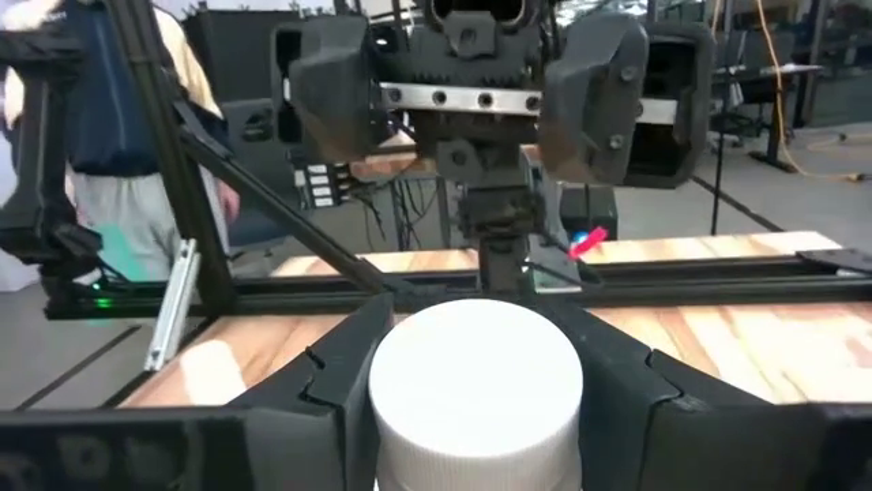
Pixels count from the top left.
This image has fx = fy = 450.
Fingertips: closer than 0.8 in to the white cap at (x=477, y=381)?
No
